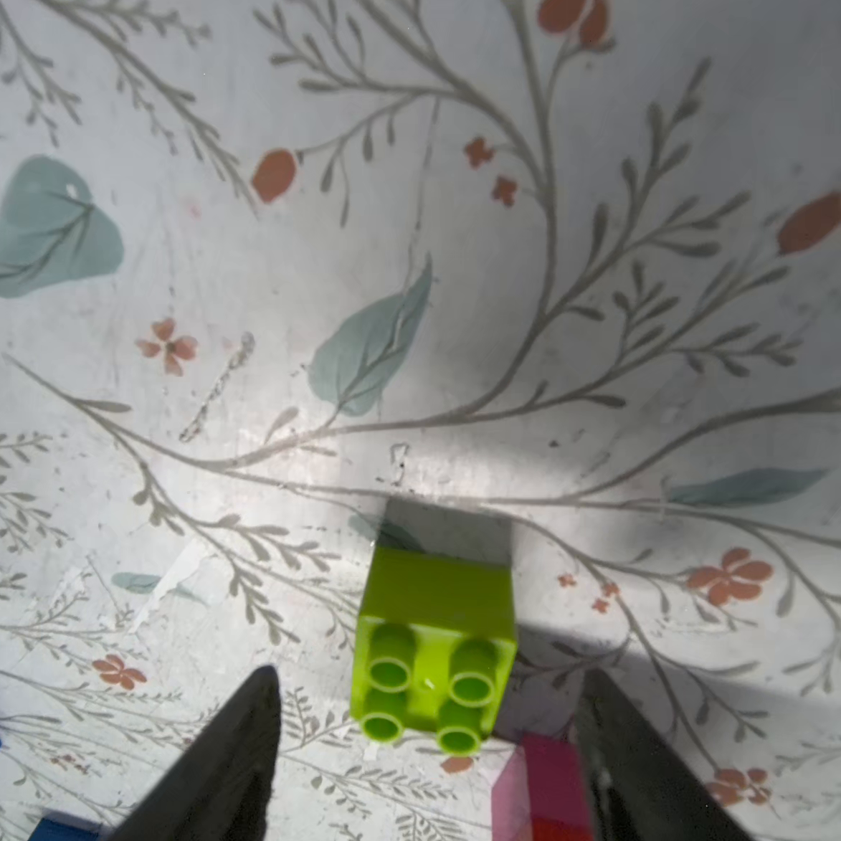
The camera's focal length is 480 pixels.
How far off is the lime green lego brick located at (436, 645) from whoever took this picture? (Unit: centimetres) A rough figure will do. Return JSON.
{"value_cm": 10}
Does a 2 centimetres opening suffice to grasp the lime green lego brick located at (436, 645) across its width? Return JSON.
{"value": false}
